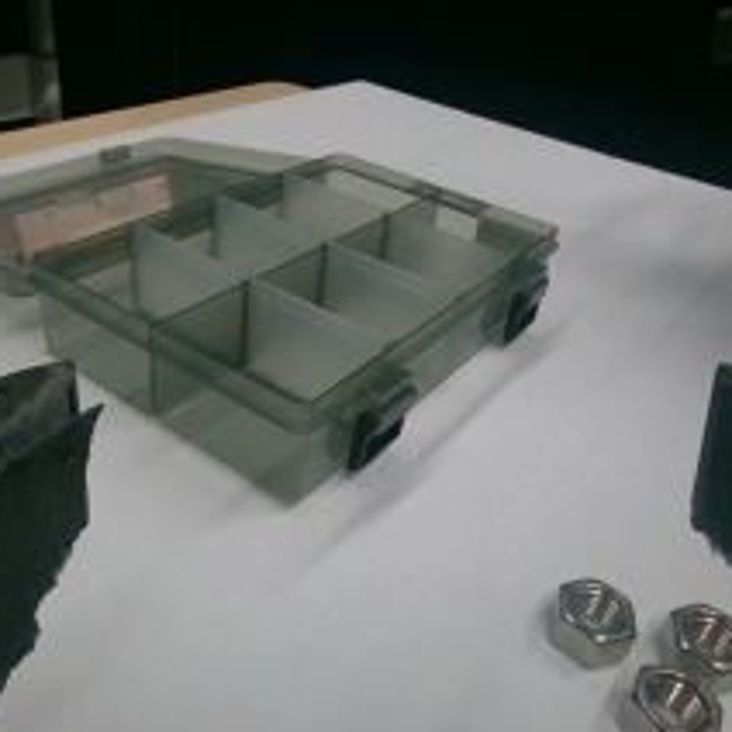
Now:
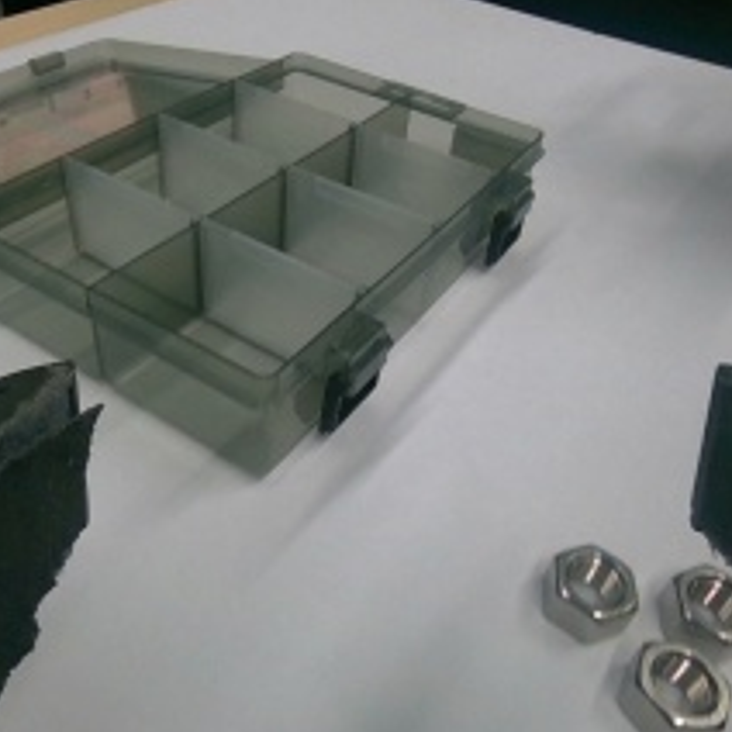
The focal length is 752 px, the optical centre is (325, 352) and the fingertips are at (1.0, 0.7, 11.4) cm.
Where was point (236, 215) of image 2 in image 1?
[281, 278]
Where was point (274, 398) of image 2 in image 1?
[311, 426]
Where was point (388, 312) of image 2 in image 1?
[414, 368]
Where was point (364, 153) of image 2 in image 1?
[396, 237]
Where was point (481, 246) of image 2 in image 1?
[499, 327]
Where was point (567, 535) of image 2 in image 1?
[572, 572]
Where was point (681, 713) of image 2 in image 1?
[676, 729]
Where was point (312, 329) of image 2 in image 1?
[344, 371]
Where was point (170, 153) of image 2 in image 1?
[224, 227]
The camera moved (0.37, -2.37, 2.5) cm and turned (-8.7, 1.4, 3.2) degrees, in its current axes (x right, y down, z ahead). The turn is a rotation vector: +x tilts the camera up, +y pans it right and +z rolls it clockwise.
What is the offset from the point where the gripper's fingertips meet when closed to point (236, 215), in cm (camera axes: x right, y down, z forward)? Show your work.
Same point in image 1: (281, 278)
Lens distortion: small
With the camera's turn undone = (281, 278) rotated by (8.7, -1.4, -3.2) degrees = (254, 163)
Shift in y = 163 - 215 = -52 px
Pixels from centre = 163 - 352 = -189 px
Depth = (focal length · move down - pixels from centre · move ahead) / shift = (752 · (-2.37) - (-189) · 2.5) / (-52) = (-1782.24 - (-472.5)) / (-52) = -1309.74 / (-52) = 25.2 cm
Right of the camera = (x - centre x) · depth / focal length = (236 - 325) · 25.2 / 752 = -3.0 cm
Down from the camera = (y - centre y) · depth / focal length = (215 - 352) · 25.2 / 752 = -4.6 cm
Offset = (right, down, depth) - fingertips = (-3.0, -4.6, 25.2) - (1.0, 0.7, 11.4) = (-4.0, -5.3, 13.8) cm
If I closed now, would that point be between the fingertips? no
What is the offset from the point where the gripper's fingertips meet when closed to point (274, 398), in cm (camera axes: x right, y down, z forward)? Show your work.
Same point in image 1: (311, 426)
Lens distortion: small
With the camera's turn undone = (311, 426) rotated by (8.7, -1.4, -3.2) degrees = (294, 313)
Shift in y = 313 - 398 = -85 px
Pixels from centre = 313 - 352 = -39 px
Depth = (focal length · move down - pixels from centre · move ahead) / shift = (752 · (-2.37) - (-39) · 2.5) / (-85) = (-1782.24 - (-97.5)) / (-85) = -1684.74 / (-85) = 19.8 cm
Right of the camera = (x - centre x) · depth / focal length = (274 - 325) · 19.8 / 752 = -1.3 cm
Down from the camera = (y - centre y) · depth / focal length = (398 - 352) · 19.8 / 752 = 1.2 cm
Offset = (right, down, depth) - fingertips = (-1.3, 1.2, 19.8) - (1.0, 0.7, 11.4) = (-2.3, 0.5, 8.4) cm
If I closed now, would that point be between the fingertips? no
